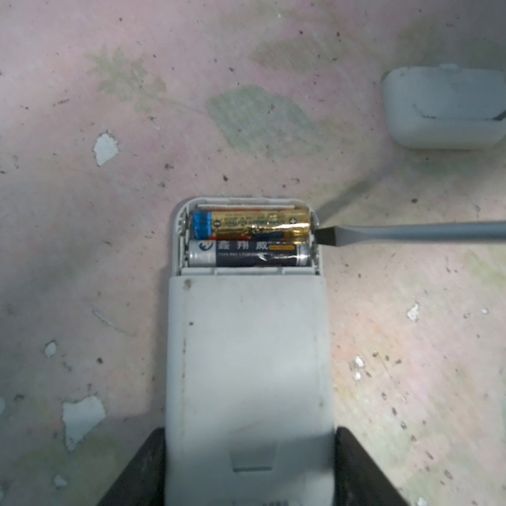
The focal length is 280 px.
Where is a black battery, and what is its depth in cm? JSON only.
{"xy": [207, 254], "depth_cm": 9.9}
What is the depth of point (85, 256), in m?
0.11
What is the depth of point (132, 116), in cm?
11.7
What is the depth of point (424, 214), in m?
0.12
